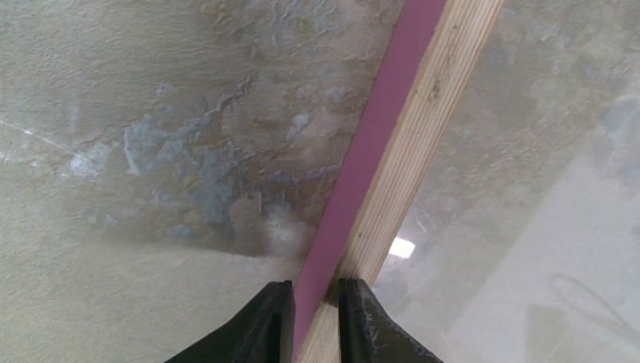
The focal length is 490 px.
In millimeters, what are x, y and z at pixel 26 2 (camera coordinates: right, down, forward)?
(-63, -38, 110)

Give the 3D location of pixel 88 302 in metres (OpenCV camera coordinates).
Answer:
(-0.069, 0.037, 0.149)

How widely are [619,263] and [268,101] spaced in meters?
0.18

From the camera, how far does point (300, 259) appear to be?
16.4 cm

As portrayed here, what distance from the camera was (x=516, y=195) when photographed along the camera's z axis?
0.580 ft

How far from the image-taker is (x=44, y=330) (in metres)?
0.15

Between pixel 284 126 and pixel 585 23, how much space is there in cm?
9.9

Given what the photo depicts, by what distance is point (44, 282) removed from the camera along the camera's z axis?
0.14m

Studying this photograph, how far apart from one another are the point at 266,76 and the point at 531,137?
94mm

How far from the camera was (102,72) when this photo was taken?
4.75 inches

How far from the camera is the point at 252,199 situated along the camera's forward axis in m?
0.15

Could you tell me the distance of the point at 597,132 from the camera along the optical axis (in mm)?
174

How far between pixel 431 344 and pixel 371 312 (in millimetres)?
108

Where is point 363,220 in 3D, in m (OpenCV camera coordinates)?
(0.013, 0.012, 0.145)

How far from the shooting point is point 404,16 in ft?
0.44

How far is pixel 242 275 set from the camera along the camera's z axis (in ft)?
0.52

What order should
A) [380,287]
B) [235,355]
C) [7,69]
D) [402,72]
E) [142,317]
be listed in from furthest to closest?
1. [380,287]
2. [142,317]
3. [402,72]
4. [7,69]
5. [235,355]

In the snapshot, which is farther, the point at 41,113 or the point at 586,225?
the point at 586,225

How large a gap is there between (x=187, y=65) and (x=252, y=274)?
0.07 metres

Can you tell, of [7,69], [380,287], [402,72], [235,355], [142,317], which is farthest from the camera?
[380,287]

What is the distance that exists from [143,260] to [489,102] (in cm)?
11.7

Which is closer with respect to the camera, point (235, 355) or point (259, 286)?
point (235, 355)

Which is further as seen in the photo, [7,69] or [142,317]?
[142,317]
